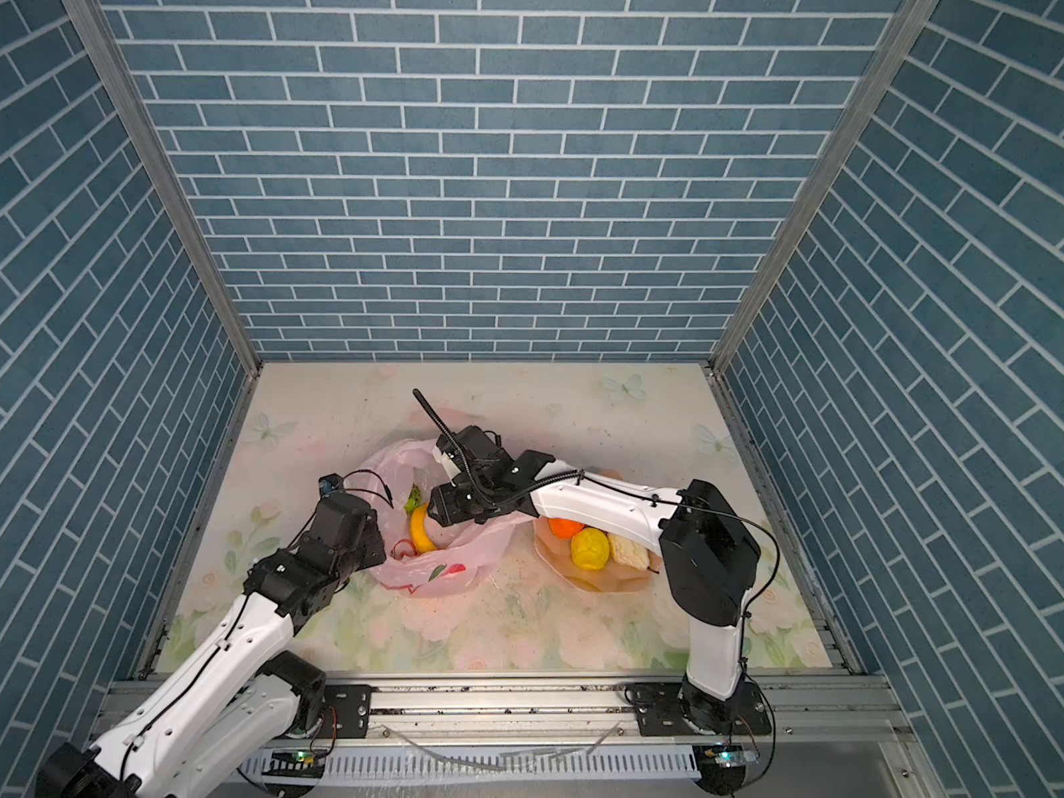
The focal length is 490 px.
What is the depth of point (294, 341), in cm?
122.1
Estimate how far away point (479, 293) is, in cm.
110.7
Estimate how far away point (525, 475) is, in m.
0.64
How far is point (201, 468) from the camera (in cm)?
104.2
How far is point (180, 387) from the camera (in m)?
0.96
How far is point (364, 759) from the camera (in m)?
0.72
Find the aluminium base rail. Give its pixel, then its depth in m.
(421, 733), 0.742 m
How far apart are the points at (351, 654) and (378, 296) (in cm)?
73.1
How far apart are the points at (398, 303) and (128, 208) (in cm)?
52.4
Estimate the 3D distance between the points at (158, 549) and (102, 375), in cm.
33.9
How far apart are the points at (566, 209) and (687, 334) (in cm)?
48.2
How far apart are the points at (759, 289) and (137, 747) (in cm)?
126.7
